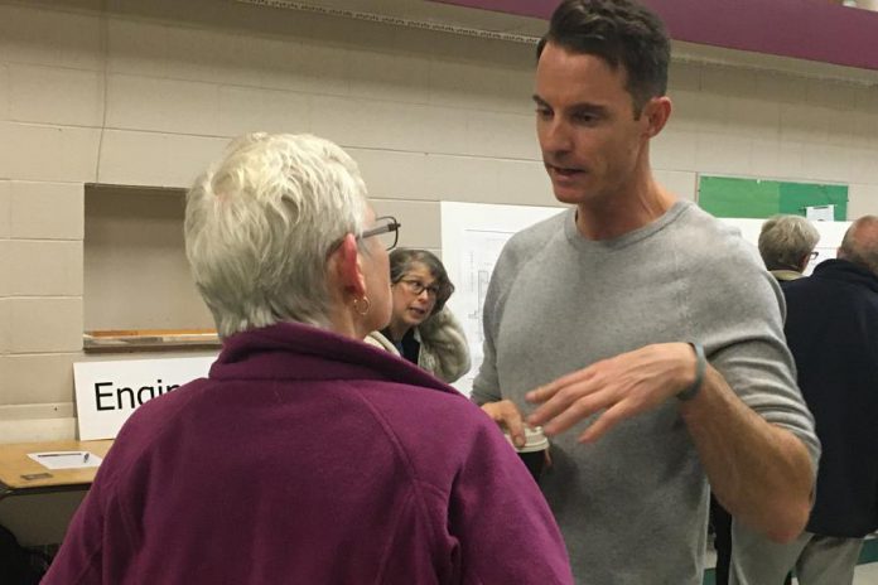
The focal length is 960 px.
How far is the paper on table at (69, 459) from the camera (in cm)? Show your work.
Endpoints: (32, 460), (102, 458)
Physical span ~ 23.5 cm
Apparent span = sqrt((102 - 32)**2 + (460 - 458)**2) = 70 px
Depth = focal length * physical span / apparent span = 960 * 23.5 / 70 = 322.3 cm
